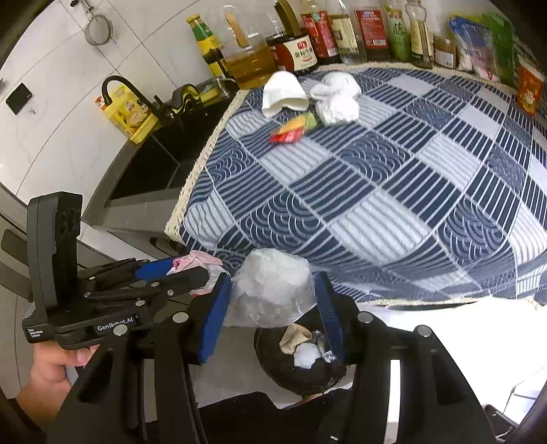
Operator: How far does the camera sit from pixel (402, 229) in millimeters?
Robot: 171 mm
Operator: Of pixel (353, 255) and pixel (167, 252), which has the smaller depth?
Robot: pixel (353, 255)
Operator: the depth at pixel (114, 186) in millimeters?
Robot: 542 mm
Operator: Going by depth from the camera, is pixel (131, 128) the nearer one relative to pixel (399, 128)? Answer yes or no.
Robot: no
